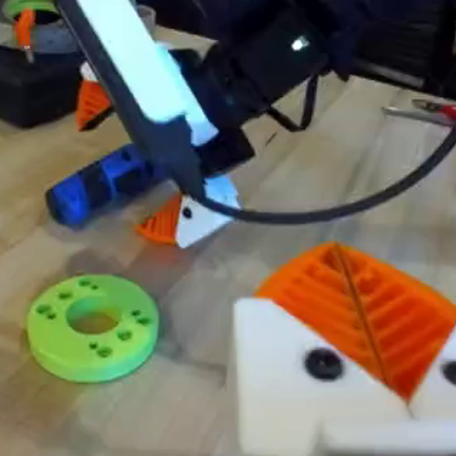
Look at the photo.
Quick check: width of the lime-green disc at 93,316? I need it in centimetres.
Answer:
Approx. 9 centimetres.
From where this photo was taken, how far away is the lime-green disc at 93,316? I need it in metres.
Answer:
Approx. 0.38 metres.
